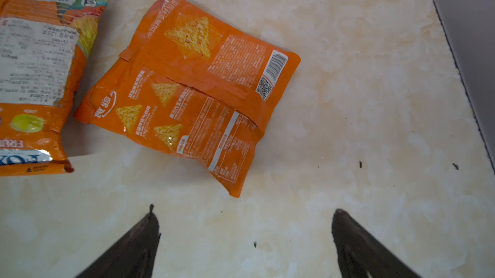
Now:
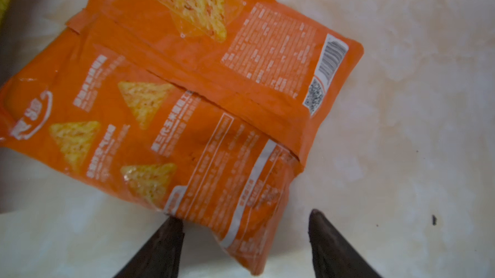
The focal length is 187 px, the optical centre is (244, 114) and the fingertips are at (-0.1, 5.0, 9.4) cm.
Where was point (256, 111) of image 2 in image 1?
[227, 95]
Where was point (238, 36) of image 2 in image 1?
[217, 55]
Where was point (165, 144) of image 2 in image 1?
[176, 114]
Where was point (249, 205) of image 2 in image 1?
[225, 149]
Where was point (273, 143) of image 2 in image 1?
[237, 113]
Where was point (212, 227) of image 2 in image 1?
[203, 157]
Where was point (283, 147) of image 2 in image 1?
[243, 115]
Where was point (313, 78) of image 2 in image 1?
[262, 76]
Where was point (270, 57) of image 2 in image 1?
[236, 66]
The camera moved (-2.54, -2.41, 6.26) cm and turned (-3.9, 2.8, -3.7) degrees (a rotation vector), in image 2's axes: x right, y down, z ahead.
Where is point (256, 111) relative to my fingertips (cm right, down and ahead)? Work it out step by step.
Same point in image 1: (227, 95)
Lens distortion: small
With the camera's turn undone = (227, 95) rotated by (3.9, -2.8, 3.7) degrees = (219, 81)
Disparity in x = 219 − 256 = -37 px
Pixels from centre = 219 − 244 = -25 px
Depth = (focal length × move right − pixels from centre × move ahead) / disparity = (187 × (-2.54) − (-25) × 6.26) / (-37) = (-474.98 − (-156.5)) / (-37) = -318.48 / (-37) = 8.6 cm
Right of the camera = (x − centre x) × depth / focal length = (256 − 244) × 8.6 / 187 = 0.6 cm
Down from the camera = (y − centre y) × depth / focal length = (111 − 114) × 8.6 / 187 = -0.1 cm
Offset = (right, down, depth) − fingertips = (0.6, -0.1, 8.6) − (-0.1, 5.0, 9.4) = (0.7, -5.1, -0.8) cm
Between the fingers? no
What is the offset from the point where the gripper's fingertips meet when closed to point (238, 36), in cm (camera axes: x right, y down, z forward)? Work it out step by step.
Same point in image 1: (217, 55)
Lens distortion: small
With the camera's turn undone = (217, 55) rotated by (3.9, -2.8, 3.7) degrees = (211, 38)
Disparity in x = 211 − 238 = -27 px
Pixels from centre = 211 − 244 = -33 px
Depth = (focal length × move right − pixels from centre × move ahead) / disparity = (187 × (-2.54) − (-33) × 6.26) / (-27) = (-474.98 − (-206.58)) / (-27) = -268.4 / (-27) = 9.9 cm
Right of the camera ≈ -0.3 cm
Down from the camera ≈ -3.9 cm
Offset = (right, down, depth) − fingertips = (-0.3, -3.9, 9.9) − (-0.1, 5.0, 9.4) = (-0.2, -8.9, 0.5) cm
Between the fingers? no
